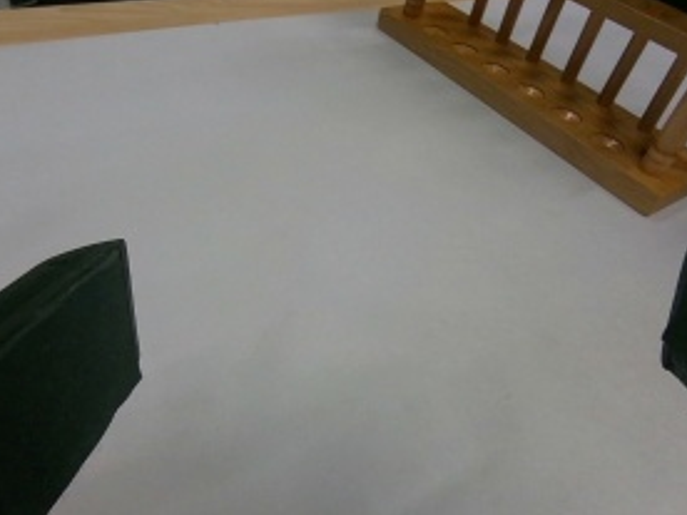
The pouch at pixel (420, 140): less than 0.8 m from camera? No pouch in view, so I can't say.
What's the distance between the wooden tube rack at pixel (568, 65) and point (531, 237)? approx 0.158 m
